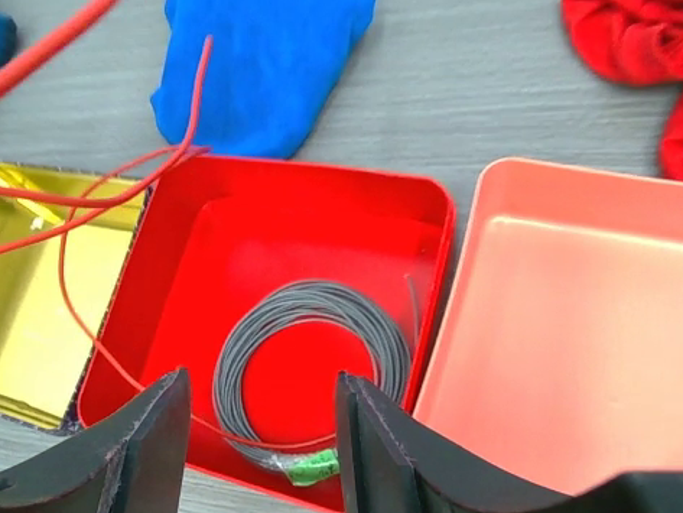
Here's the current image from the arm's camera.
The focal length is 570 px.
The grey coil seen at (308, 317) is, relative to the gripper in this image, on the right.
From the red tray seen at (243, 223), the spot where the grey coil seen at (308, 317) is lies, in the camera's frame, 0.04 m to the right, 0.07 m down and 0.04 m back.
